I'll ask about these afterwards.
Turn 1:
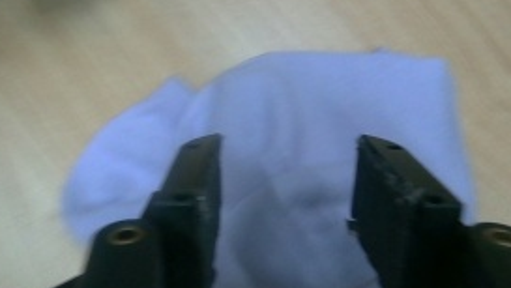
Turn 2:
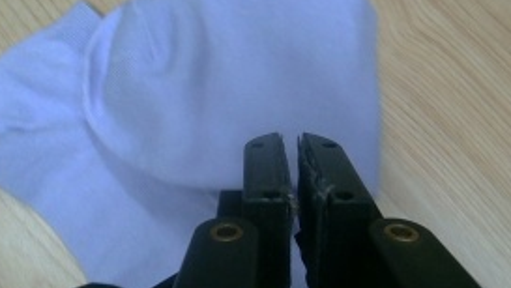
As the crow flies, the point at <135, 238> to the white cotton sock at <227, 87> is seven centimetres.
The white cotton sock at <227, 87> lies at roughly sixteen centimetres from the camera.
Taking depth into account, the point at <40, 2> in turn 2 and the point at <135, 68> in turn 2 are five centimetres apart.
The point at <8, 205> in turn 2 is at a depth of fourteen centimetres.
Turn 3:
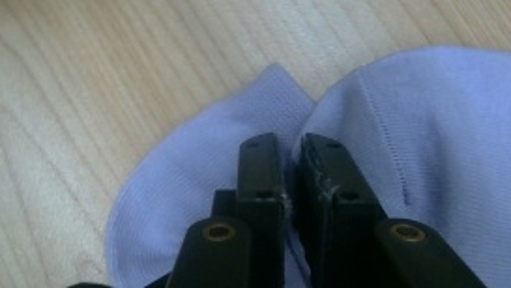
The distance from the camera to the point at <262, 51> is twelve centimetres.
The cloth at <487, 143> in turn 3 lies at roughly ten centimetres from the camera.
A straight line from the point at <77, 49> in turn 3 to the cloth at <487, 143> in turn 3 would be eleven centimetres long.
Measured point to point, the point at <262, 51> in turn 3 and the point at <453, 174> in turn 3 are six centimetres apart.
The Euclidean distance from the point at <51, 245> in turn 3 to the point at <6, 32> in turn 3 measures six centimetres.
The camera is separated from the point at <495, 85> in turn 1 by eighteen centimetres.
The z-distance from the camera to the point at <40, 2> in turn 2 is sixteen centimetres.
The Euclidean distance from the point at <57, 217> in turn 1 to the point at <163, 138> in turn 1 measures five centimetres.
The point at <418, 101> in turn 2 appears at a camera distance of seventeen centimetres.
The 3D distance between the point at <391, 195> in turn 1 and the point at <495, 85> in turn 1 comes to thirteen centimetres.
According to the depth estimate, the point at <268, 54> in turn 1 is eighteen centimetres from the camera.
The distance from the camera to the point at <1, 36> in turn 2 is sixteen centimetres.
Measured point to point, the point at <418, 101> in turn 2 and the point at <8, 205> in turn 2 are sixteen centimetres apart.
